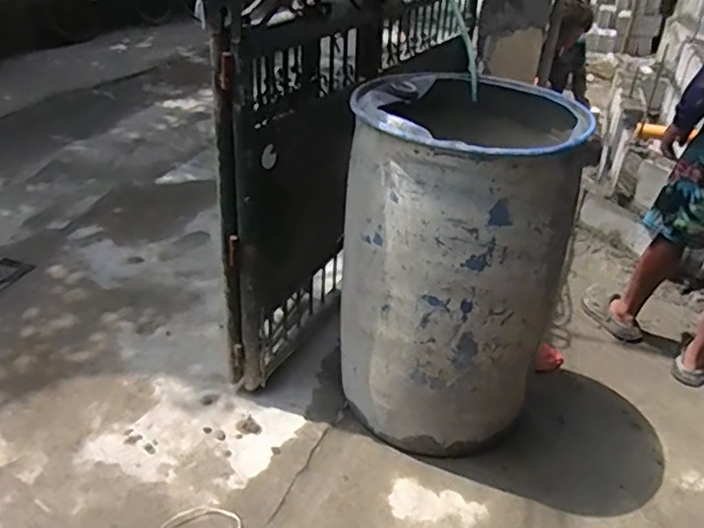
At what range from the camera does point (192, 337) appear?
2.115 meters

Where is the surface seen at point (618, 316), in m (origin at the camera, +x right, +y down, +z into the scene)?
(0.969, 0.189, 2.196)

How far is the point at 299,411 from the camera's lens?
71.50 inches

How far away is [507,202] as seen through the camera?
1266 millimetres

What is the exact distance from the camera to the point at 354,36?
72.07 inches

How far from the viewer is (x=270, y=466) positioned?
1645 millimetres

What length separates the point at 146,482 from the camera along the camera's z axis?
5.230ft

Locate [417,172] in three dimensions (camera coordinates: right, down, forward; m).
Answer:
(0.138, -0.192, 1.281)

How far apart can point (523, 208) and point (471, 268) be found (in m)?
0.172

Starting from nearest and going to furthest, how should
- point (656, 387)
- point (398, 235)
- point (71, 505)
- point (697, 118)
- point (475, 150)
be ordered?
point (475, 150), point (398, 235), point (71, 505), point (697, 118), point (656, 387)

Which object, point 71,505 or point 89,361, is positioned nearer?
point 71,505

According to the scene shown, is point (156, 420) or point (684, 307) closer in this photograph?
point (156, 420)

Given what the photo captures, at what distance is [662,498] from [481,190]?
1.028m

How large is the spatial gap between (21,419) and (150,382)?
34.8 centimetres

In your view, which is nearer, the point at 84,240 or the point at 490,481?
the point at 490,481

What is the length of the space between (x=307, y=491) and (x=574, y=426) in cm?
82.6

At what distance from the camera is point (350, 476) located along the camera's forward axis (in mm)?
1620

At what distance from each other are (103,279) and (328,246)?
97.2cm

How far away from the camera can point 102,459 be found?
1.651 meters

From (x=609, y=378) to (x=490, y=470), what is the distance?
2.021 feet

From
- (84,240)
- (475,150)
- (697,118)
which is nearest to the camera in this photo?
(475,150)

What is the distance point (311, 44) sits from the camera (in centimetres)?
167.8

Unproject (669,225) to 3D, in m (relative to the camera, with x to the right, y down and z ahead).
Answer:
(1.017, -0.123, 1.923)
